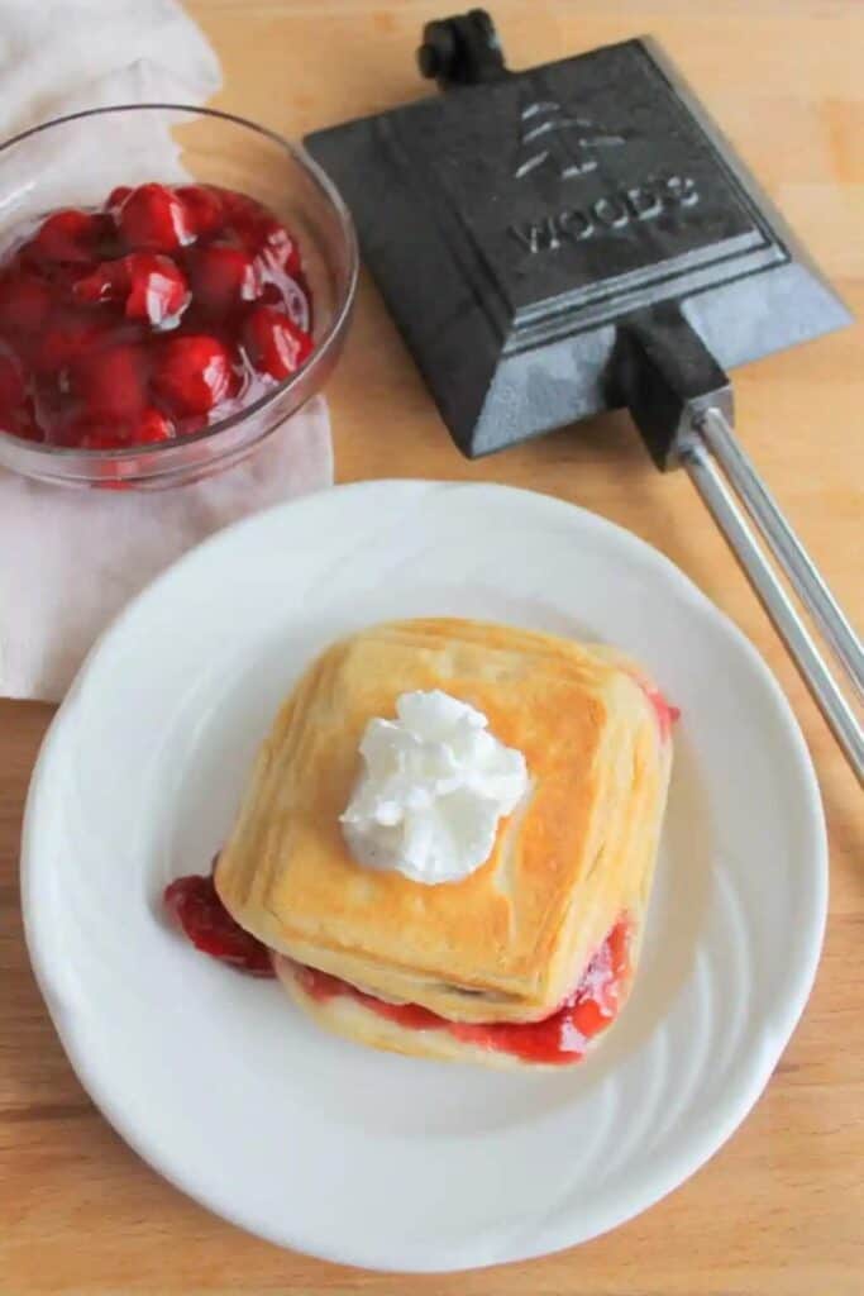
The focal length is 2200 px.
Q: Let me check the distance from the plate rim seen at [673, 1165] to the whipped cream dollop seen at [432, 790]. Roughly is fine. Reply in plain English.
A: Roughly 101mm.
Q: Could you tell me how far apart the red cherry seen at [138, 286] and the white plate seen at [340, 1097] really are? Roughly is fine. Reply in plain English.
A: Looks like 217mm.
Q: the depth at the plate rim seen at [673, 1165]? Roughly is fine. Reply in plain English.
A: It's roughly 495mm from the lens.
